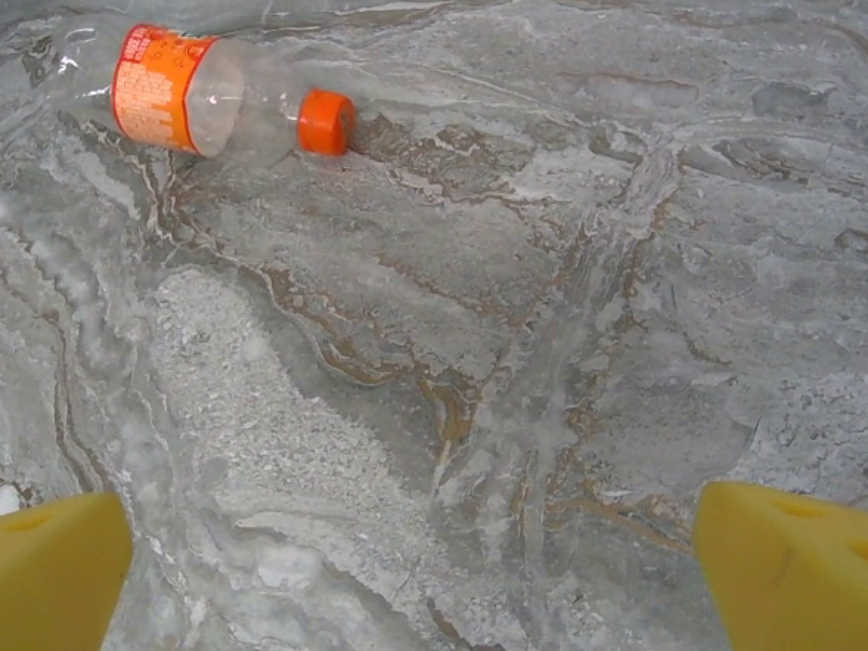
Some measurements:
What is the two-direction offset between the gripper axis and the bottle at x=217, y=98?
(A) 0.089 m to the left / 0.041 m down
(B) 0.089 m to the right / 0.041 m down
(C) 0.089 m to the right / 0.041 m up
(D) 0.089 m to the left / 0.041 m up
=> D
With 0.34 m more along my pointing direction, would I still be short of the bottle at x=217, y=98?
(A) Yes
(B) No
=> B
